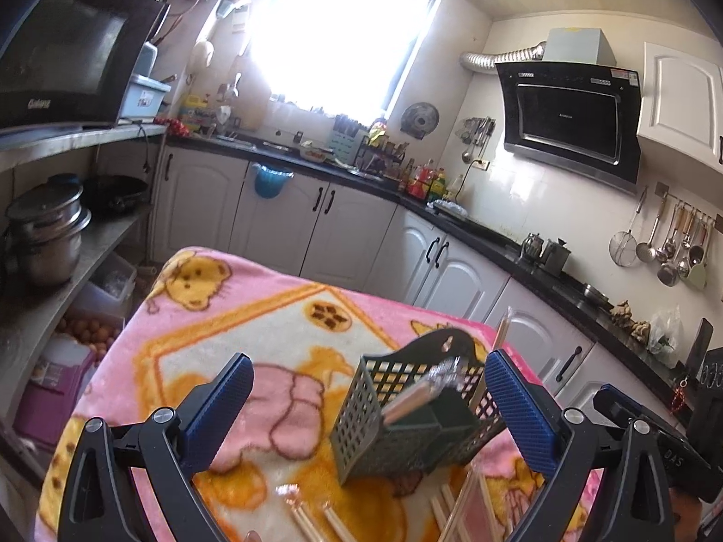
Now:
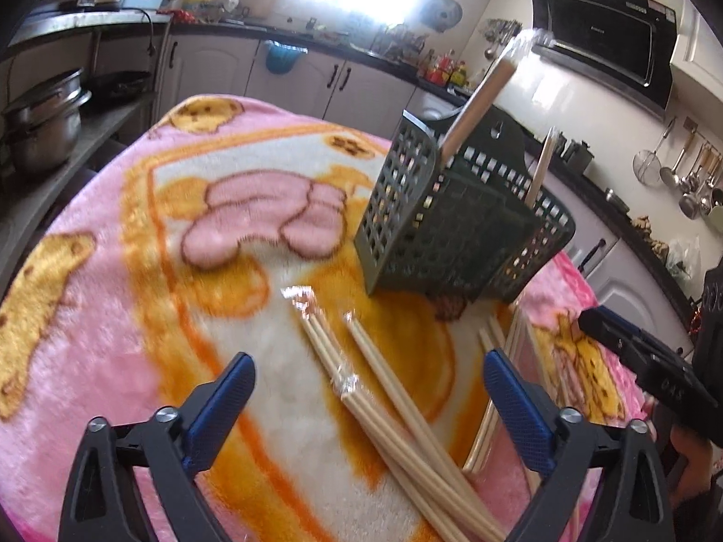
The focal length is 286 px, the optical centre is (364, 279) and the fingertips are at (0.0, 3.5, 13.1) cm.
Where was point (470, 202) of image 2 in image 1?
[411, 435]
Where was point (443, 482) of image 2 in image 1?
out of view
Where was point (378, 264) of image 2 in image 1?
[347, 468]
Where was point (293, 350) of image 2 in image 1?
[287, 530]
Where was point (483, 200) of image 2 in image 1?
[422, 431]
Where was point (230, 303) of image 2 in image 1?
[240, 499]
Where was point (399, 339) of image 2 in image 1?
[363, 517]
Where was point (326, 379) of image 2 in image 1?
out of view
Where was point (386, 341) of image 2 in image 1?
[353, 520]
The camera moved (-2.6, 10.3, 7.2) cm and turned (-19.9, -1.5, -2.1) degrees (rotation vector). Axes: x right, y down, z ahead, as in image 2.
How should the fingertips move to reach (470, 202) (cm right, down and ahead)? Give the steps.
Same point in image 1: (411, 435)
Lens distortion: too large to triangulate
Depth ≈ 17.1 cm
Right of the camera ≈ 6.8 cm
Down from the camera ≈ -5.0 cm
From the fingertips = (right, down, depth) - fingertips = (6.8, -5.0, 17.1) - (0.0, 3.5, 13.1) = (6.8, -8.5, 4.0) cm
Between the fingers? no
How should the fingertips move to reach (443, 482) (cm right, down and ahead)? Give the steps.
Same point in image 1: out of view, so can't triangulate
Depth ≈ 12.1 cm
Right of the camera ≈ 4.3 cm
Down from the camera ≈ 10.9 cm
From the fingertips = (right, down, depth) - fingertips = (4.3, 10.9, 12.1) - (0.0, 3.5, 13.1) = (4.3, 7.4, -1.0) cm
Between the fingers? no
